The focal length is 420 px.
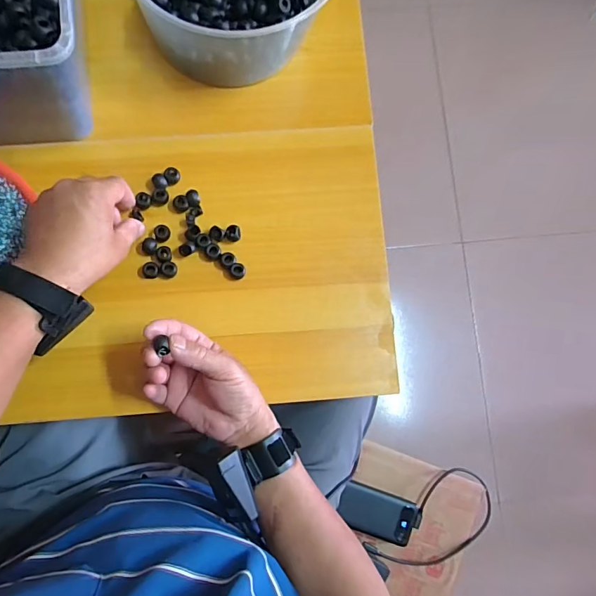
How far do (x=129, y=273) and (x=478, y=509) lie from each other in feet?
2.176

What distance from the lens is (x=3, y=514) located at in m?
0.382

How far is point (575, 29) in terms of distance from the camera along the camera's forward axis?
1.177 metres

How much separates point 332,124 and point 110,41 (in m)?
0.265

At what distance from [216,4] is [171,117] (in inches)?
4.46

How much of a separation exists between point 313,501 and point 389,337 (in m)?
0.188

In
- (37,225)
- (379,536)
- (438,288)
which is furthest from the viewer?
(438,288)

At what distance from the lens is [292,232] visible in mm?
478

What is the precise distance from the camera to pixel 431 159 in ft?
3.473

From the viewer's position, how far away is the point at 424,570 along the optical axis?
67.9 cm

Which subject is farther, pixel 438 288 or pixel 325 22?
pixel 438 288

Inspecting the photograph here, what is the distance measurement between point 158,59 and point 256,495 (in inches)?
19.30

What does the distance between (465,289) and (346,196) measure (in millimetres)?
615

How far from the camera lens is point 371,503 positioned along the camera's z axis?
67.1 cm

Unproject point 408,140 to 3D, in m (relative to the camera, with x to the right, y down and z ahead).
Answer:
(0.230, -0.344, 1.068)

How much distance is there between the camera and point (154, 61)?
1.625 ft

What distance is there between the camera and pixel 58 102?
0.379 m

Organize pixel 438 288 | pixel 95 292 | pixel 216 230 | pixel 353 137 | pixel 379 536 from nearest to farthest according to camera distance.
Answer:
pixel 95 292 < pixel 216 230 < pixel 353 137 < pixel 379 536 < pixel 438 288

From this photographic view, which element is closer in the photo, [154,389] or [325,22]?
[154,389]

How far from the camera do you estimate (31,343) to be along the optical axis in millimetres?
313

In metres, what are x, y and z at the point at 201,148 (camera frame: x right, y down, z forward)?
(-0.113, -0.162, 0.477)

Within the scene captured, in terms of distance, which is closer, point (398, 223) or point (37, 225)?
point (37, 225)

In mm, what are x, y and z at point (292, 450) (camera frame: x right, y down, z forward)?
(-9, 150, 398)
